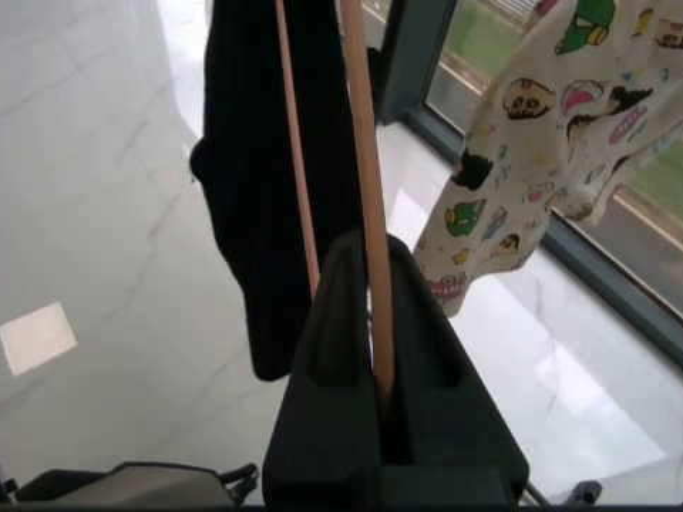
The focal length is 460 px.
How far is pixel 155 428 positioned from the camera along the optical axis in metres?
0.993

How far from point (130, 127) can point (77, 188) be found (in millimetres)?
292

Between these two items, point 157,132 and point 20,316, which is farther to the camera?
point 157,132

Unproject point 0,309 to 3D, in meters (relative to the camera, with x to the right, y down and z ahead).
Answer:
(-0.820, 0.129, 1.066)

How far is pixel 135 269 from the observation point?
46.91 inches

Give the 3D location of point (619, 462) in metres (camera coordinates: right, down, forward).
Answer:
(0.679, 0.506, 1.128)

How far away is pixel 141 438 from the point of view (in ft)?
3.203

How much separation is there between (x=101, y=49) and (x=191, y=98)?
438 millimetres

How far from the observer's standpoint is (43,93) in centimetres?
148.1

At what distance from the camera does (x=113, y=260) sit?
3.908 feet

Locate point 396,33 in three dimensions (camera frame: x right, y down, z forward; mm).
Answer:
(170, -690, 1420)

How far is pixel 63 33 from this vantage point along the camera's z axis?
5.537 ft

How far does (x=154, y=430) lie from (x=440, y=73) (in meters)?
1.458

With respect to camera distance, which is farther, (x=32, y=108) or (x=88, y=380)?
(x=32, y=108)

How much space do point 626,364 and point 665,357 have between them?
136 millimetres

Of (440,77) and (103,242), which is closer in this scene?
(103,242)

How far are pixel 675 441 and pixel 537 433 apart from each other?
1.241 feet

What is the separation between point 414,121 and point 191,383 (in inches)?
47.31

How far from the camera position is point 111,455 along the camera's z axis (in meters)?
0.946

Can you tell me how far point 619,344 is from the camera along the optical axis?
133.5cm

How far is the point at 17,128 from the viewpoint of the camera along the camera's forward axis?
1.371m
